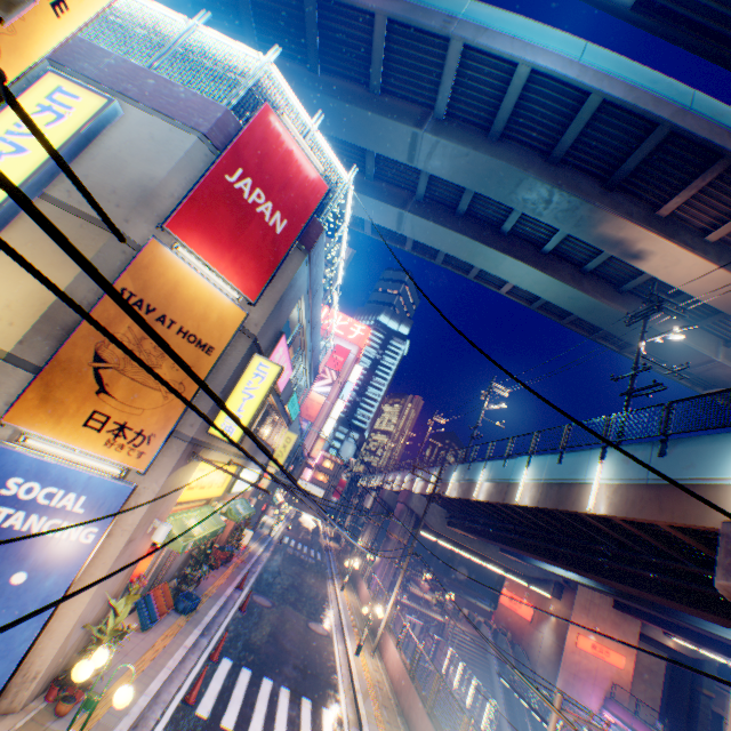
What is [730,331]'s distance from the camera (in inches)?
885

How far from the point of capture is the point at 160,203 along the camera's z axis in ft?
25.9

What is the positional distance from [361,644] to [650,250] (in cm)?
2402

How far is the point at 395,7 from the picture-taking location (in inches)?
625

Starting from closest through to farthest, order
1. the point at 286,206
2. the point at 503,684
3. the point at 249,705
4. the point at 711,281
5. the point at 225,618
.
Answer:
the point at 286,206
the point at 249,705
the point at 225,618
the point at 711,281
the point at 503,684

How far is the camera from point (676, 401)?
11.5 metres

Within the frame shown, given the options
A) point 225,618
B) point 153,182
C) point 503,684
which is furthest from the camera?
point 503,684

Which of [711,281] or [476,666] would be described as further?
[476,666]

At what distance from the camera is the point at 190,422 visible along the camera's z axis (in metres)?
8.82

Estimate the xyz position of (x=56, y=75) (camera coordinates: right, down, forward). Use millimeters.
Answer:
(-6716, -6294, 7945)

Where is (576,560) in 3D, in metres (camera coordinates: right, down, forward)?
(9.95, 9.20, 17.27)

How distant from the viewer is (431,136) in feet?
59.5

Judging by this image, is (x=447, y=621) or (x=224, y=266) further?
(x=447, y=621)

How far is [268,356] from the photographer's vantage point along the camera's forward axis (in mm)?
11547

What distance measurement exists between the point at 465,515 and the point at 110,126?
103ft

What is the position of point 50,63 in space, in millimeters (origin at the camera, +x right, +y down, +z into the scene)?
(-7231, -6942, 8398)

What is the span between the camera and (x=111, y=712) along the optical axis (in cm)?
799

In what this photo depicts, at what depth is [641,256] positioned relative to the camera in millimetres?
18859

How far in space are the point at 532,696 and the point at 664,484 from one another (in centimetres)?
3347

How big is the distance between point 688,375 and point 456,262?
19091 mm

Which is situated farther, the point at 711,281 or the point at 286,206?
the point at 711,281

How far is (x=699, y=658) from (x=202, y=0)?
62801 millimetres

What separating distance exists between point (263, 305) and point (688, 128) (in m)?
18.5
